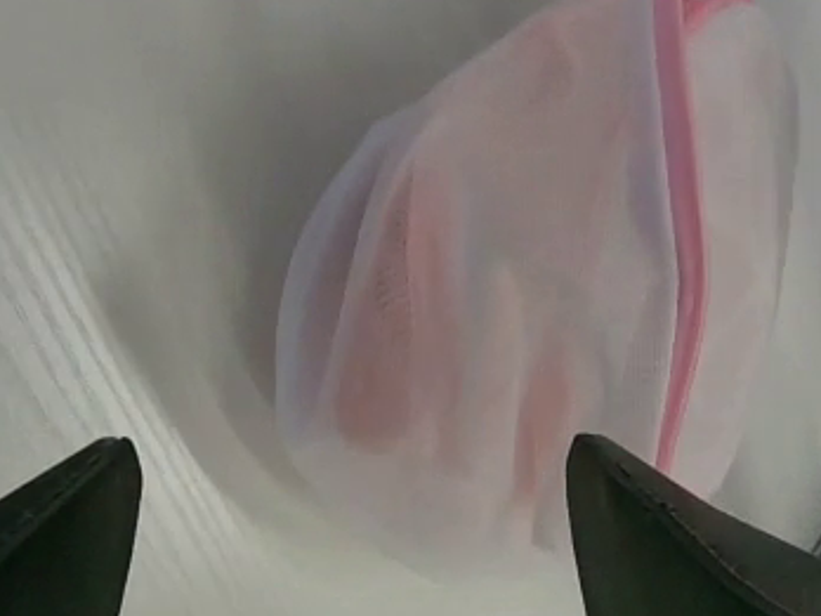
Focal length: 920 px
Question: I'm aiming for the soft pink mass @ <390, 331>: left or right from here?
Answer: right

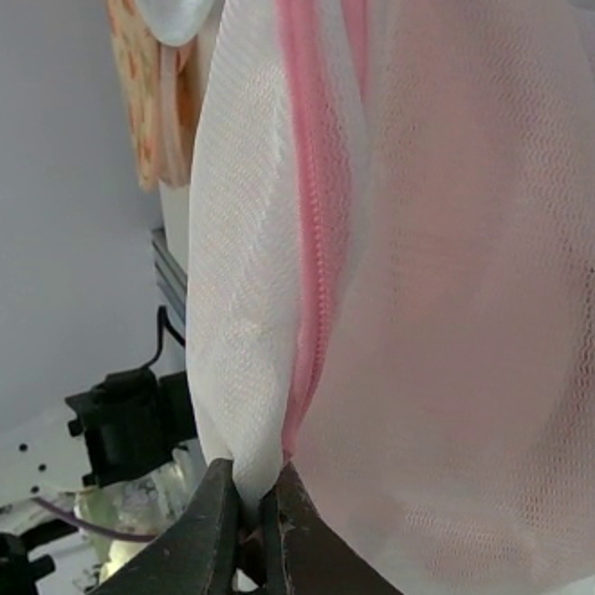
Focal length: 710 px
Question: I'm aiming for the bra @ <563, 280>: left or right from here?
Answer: right

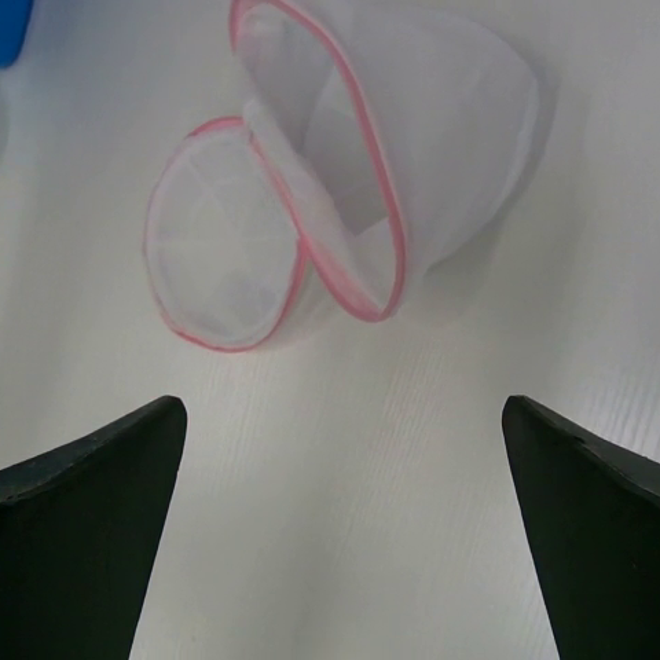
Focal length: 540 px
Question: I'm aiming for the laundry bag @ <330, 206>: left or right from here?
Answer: left

